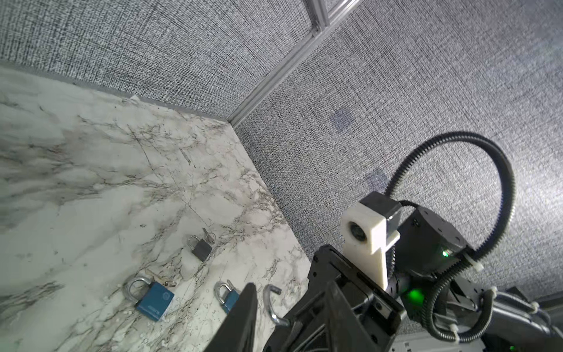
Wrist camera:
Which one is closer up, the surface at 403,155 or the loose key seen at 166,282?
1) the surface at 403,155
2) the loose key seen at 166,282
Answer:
2) the loose key seen at 166,282
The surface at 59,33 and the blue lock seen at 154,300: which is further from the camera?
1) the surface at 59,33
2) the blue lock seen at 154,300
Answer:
1) the surface at 59,33
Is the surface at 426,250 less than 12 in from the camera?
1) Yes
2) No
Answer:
1) Yes
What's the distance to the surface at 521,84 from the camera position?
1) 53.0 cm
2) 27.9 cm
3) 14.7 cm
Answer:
1) 53.0 cm
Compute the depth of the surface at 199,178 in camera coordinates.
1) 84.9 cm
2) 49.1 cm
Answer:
2) 49.1 cm
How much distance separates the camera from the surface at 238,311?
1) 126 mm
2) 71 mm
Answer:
2) 71 mm
